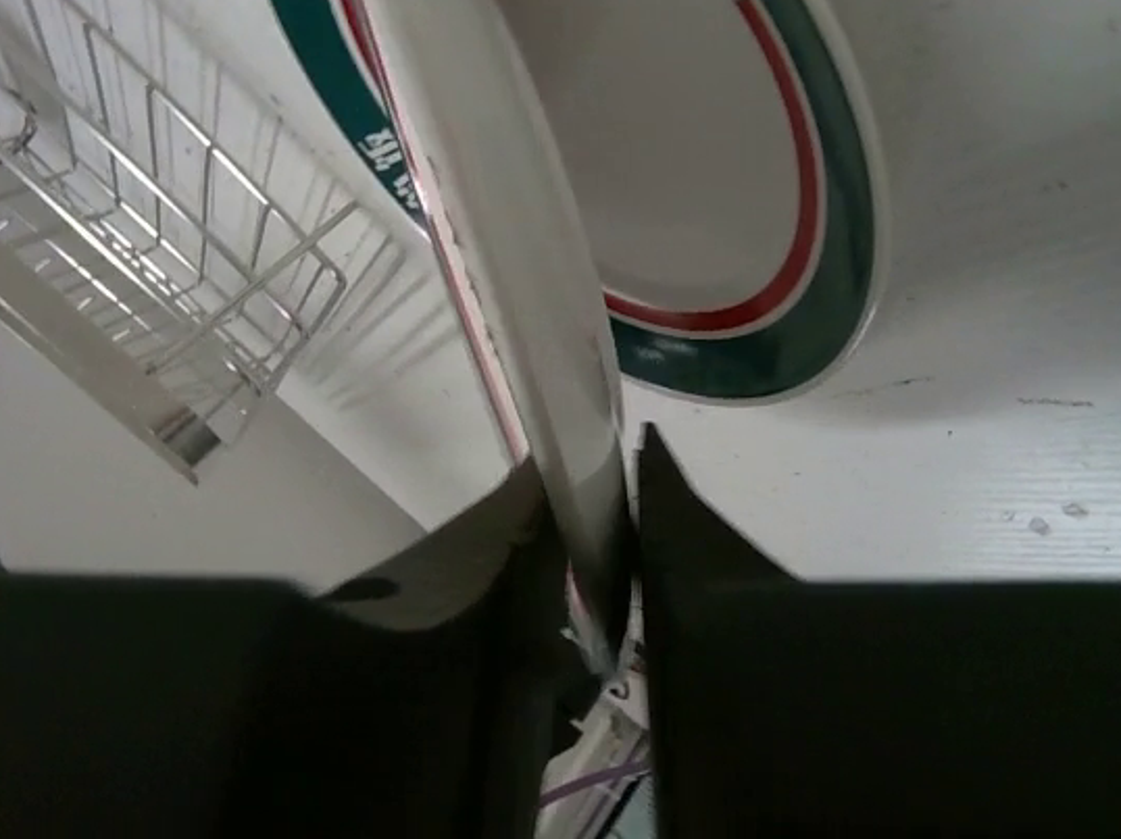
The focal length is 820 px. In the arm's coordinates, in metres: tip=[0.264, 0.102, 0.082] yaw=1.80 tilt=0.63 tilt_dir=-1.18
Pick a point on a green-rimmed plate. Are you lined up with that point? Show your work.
Green-rimmed plate: at (807, 194)
Going straight down, the gripper lands at: (789, 226)
Offset right in the image ~ 0.003 m
Offset up in the image ~ 0.012 m
Image right, in the arm's axes = (cos(yaw), sin(yaw)) = (cos(1.80), sin(1.80)) = (-0.227, 0.974)
Image up, in the arm's axes = (-sin(yaw), cos(yaw)) = (-0.974, -0.227)
Move = offset right * image right + offset up * image up = 0.003 * (-0.227, 0.974) + 0.012 * (-0.974, -0.227) = (-0.012, 0.000) m
New position = tip + move = (0.264, 0.102) + (-0.012, 0.000) = (0.252, 0.102) m
Length of the move = sqrt((-0.012)**2 + 0.000**2) = 0.012 m
Lined up (within 0.02 m)? 0.012 < 0.02, so yes
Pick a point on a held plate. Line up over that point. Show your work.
Held plate: at (492, 215)
Going straight down, the gripper lands at: (789, 226)
Offset right in the image ~ -0.013 m
Offset up in the image ~ 0.055 m
Image right, in the arm's axes = (cos(yaw), sin(yaw)) = (cos(1.80), sin(1.80)) = (-0.227, 0.974)
Image up, in the arm's axes = (-sin(yaw), cos(yaw)) = (-0.974, -0.227)
Move = offset right * image right + offset up * image up = -0.013 * (-0.227, 0.974) + 0.055 * (-0.974, -0.227) = (-0.051, -0.025) m
New position = tip + move = (0.264, 0.102) + (-0.051, -0.025) = (0.213, 0.077) m
Length of the move = sqrt((-0.051)**2 + (-0.025)**2) = 0.057 m
Already lined up (within 0.02 m)? 0.057 >= 0.02, so no
